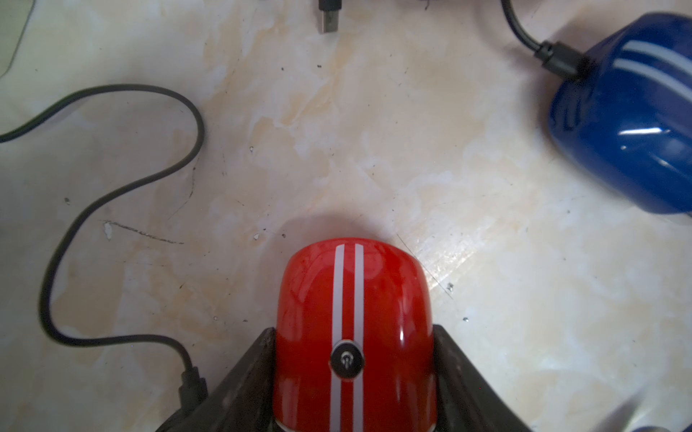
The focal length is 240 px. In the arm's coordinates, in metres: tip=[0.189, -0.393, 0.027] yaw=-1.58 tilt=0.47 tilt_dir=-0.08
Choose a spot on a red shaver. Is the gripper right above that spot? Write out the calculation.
Red shaver: at (377, 285)
Spot straight below the gripper: (347, 345)
Error right in the image ≈ 0.009 m
Error up in the image ≈ 0.028 m
Image right, in the arm's axes = (cos(yaw), sin(yaw)) = (cos(-1.58), sin(-1.58)) = (-0.009, -1.000)
Image up, in the arm's axes = (-sin(yaw), cos(yaw)) = (1.000, -0.009)
Move = error right · image right + error up · image up = 0.009 · (-0.009, -1.000) + 0.028 · (1.000, -0.009) = (0.028, -0.009) m
Goal = tip + move = (0.189, -0.393) + (0.028, -0.009) = (0.217, -0.402) m
Length of the move = √(0.028² + (-0.009)²) = 0.029 m
Lined up (within 0.02 m)? 0.029 ≥ 0.02, so no
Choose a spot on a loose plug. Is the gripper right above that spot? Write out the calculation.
Loose plug: at (328, 20)
Spot straight below the gripper: (347, 345)
Error right in the image ≈ -0.007 m
Error up in the image ≈ 0.128 m
Image right, in the arm's axes = (cos(yaw), sin(yaw)) = (cos(-1.58), sin(-1.58)) = (-0.009, -1.000)
Image up, in the arm's axes = (-sin(yaw), cos(yaw)) = (1.000, -0.009)
Move = error right · image right + error up · image up = -0.007 · (-0.009, -1.000) + 0.128 · (1.000, -0.009) = (0.128, 0.006) m
Goal = tip + move = (0.189, -0.393) + (0.128, 0.006) = (0.317, -0.387) m
Length of the move = √(0.128² + 0.006²) = 0.128 m
Lined up (within 0.02 m)? 0.128 ≥ 0.02, so no
